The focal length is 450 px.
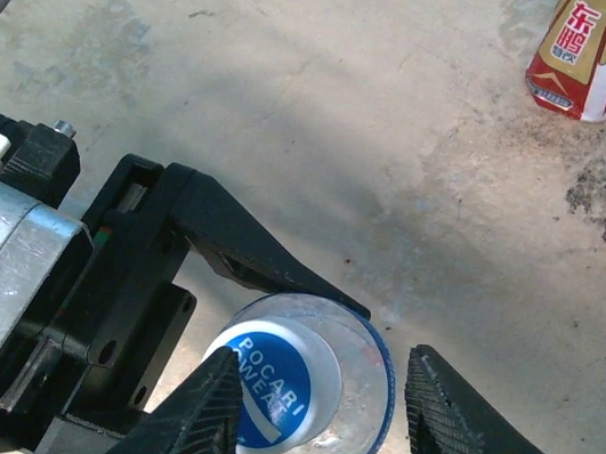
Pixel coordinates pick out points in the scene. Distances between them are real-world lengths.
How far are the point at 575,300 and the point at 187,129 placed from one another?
0.28 m

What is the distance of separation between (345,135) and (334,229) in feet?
0.24

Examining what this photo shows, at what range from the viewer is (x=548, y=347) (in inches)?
9.55

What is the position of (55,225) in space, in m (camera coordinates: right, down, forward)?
(-0.048, 0.000, 0.088)

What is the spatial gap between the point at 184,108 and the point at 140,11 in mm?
125

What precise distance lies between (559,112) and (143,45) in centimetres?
33.1

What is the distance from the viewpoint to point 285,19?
36.8cm

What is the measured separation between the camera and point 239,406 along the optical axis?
9.5 centimetres

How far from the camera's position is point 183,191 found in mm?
153

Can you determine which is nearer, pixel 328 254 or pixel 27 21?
pixel 328 254

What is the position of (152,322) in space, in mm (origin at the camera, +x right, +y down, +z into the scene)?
(-58, 37, 175)

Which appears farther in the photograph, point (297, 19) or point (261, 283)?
point (297, 19)

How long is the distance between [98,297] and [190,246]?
0.05 metres

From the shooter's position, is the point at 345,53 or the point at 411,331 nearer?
the point at 411,331

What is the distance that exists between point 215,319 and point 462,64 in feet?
0.83

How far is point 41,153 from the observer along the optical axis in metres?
0.10

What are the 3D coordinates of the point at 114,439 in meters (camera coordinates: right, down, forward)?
(-0.055, 0.062, 0.132)

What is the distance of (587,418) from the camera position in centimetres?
22.7

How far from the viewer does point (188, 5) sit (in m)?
0.39

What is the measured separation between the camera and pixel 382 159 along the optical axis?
0.30 metres

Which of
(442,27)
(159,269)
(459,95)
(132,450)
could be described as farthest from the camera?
(442,27)

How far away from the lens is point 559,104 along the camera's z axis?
0.29m

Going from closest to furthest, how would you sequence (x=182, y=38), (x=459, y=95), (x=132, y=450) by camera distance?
(x=132, y=450), (x=459, y=95), (x=182, y=38)
